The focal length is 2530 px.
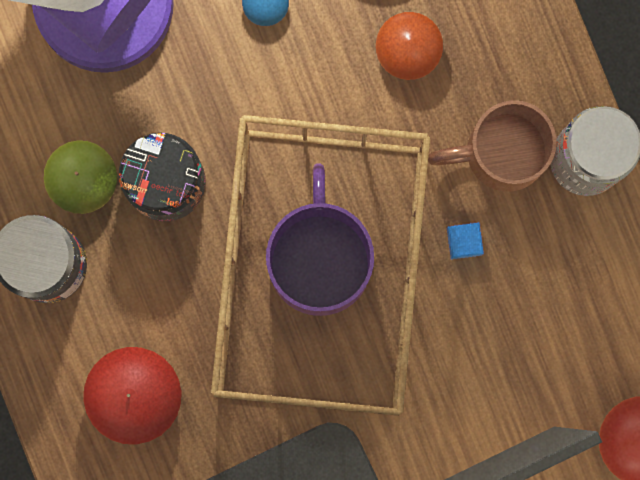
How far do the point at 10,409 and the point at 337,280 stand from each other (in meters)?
0.296

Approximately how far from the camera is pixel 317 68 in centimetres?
214.7

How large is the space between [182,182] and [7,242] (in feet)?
0.488

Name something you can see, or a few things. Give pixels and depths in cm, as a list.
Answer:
- cube (465, 241): 211.1 cm

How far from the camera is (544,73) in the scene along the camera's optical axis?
214.7 cm

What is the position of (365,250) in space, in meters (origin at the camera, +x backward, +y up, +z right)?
(-2.133, -0.009, 0.038)

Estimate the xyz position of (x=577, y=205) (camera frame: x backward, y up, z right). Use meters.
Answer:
(-2.140, 0.029, 0.218)

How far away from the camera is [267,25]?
212.8 cm

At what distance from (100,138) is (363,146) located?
0.223 m

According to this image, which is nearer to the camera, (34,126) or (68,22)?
(68,22)

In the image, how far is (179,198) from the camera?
204.1cm

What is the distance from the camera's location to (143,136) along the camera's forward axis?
6.773 ft

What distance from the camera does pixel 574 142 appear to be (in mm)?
2001

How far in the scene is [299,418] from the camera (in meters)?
2.128

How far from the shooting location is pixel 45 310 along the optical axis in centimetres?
213.4

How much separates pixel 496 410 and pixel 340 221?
0.206 m
